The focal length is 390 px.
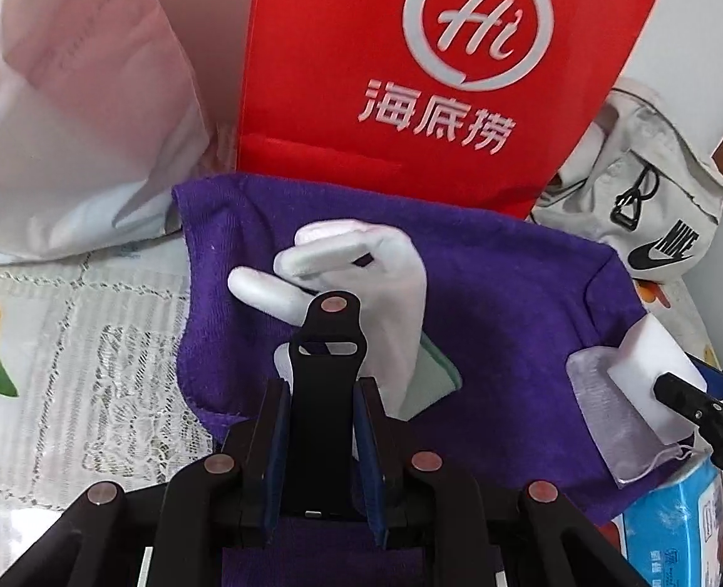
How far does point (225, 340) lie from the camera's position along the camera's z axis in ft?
0.493

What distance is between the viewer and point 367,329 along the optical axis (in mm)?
165

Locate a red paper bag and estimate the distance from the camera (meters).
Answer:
[439, 20], 0.153 meters

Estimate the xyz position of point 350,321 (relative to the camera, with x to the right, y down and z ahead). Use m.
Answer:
(-0.004, 0.010, 0.137)

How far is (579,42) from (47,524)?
368 millimetres

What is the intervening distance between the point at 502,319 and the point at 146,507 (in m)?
0.235

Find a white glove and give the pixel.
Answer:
(358,283)

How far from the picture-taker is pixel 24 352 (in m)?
0.139

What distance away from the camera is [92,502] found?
5.5 cm

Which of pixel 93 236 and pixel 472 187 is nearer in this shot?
pixel 93 236

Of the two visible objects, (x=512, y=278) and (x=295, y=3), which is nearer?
(x=295, y=3)

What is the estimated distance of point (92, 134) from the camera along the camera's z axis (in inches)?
4.66

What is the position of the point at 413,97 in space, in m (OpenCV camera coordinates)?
(0.031, -0.107, 0.191)

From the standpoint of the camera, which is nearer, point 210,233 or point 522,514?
point 522,514

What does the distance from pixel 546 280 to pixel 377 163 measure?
0.168 m

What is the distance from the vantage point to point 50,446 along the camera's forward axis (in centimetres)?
12.3

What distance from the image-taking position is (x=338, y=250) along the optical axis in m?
0.168

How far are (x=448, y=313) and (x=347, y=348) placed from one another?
4.60 inches

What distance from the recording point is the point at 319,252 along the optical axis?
0.165 m
